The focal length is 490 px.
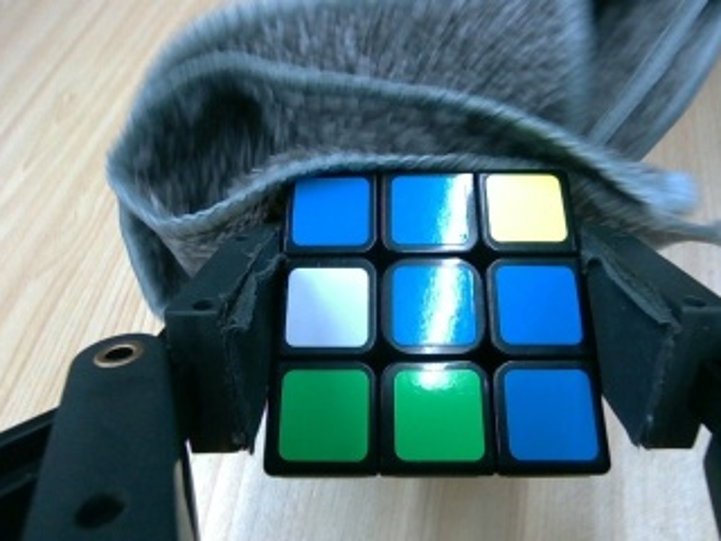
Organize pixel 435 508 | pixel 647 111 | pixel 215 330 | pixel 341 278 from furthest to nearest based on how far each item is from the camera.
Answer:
1. pixel 435 508
2. pixel 647 111
3. pixel 341 278
4. pixel 215 330

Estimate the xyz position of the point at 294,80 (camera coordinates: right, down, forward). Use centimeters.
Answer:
(-1.4, -4.1, 10.7)

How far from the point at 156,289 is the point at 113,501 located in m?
0.081

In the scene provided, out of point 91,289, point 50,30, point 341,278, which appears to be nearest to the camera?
point 341,278

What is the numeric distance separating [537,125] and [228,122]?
6.9cm

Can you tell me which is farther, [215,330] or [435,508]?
[435,508]

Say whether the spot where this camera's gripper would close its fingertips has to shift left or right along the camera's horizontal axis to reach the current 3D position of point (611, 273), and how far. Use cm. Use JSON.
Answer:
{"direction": "right", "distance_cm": 2.5}

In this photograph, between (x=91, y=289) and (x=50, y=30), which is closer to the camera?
(x=91, y=289)

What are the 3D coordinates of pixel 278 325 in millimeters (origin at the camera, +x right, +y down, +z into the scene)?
(-15, 10, 90)

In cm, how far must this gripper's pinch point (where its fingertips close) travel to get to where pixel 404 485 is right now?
8.5

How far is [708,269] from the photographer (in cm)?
16.6

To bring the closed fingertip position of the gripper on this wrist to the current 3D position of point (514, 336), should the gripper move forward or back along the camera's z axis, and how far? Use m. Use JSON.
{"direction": "back", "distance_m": 0.028}

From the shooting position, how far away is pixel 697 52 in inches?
4.43

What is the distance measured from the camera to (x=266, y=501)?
0.558ft

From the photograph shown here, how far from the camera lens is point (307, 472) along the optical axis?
3.09 inches

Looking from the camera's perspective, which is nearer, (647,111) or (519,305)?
(519,305)

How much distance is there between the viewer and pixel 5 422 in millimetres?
218

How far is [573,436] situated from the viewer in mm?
76

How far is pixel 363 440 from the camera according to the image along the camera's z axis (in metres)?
0.078

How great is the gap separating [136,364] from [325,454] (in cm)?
3.1

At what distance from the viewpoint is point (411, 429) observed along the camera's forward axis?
7.8cm

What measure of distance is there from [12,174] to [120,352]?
0.306 metres

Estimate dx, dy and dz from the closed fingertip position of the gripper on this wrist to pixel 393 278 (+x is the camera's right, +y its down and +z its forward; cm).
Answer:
(-1.1, -0.1, -1.9)

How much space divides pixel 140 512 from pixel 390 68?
0.095 m

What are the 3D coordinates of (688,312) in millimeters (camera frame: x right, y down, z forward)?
(45, 6, 64)

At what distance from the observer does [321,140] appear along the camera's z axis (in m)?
0.111

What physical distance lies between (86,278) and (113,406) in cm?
21.4
